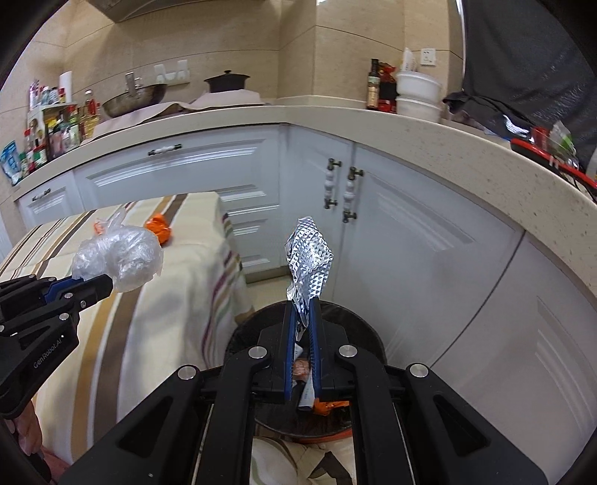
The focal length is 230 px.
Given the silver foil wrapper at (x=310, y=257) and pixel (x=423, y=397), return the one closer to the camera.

pixel (x=423, y=397)

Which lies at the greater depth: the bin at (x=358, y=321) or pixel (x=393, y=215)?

bin at (x=358, y=321)

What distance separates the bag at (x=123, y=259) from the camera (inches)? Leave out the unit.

5.4

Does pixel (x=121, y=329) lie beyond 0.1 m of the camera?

Yes

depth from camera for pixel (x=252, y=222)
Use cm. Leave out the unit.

88.0

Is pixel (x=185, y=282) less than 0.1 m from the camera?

No

